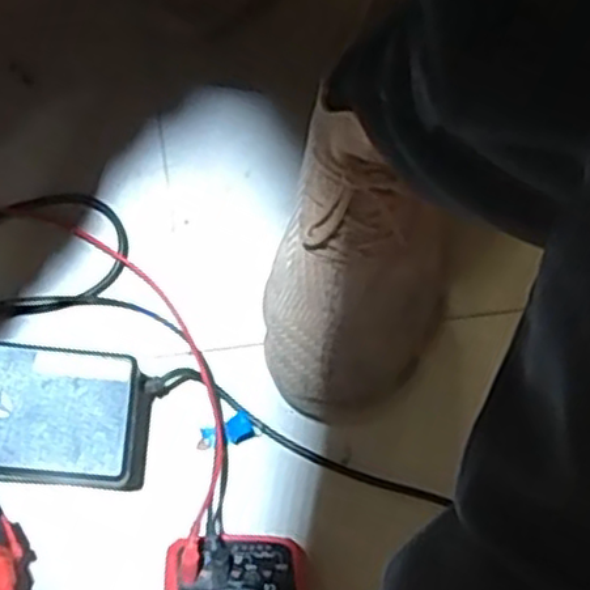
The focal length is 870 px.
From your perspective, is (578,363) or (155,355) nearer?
(578,363)

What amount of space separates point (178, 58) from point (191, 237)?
5.46 inches

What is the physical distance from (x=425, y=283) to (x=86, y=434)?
23.9 centimetres

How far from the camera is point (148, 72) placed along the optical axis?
65.0 cm

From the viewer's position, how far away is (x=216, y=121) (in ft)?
2.117

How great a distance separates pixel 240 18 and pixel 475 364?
0.993 ft

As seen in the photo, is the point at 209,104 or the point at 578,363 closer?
the point at 578,363

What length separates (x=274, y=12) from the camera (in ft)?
2.195

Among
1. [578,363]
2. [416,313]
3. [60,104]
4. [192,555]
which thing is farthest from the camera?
[60,104]

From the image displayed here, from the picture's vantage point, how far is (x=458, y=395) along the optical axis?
60.4cm

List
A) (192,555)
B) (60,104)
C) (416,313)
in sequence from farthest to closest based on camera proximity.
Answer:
(60,104) → (416,313) → (192,555)

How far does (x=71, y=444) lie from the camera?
1.672 ft

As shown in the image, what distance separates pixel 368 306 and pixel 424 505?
133 mm

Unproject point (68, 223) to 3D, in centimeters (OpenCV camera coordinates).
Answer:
(-15.9, -5.1, 60.8)

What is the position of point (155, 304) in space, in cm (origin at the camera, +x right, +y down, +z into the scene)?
(-9.7, 0.6, 60.5)

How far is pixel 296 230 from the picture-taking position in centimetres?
56.8

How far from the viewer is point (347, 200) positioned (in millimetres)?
532

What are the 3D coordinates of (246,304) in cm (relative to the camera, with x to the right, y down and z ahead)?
(-3.4, 0.7, 60.7)

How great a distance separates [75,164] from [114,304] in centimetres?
11.3

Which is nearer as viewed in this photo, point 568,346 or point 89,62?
point 568,346

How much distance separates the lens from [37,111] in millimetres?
635

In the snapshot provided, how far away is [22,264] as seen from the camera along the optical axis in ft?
1.966

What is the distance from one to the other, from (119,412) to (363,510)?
0.174 meters
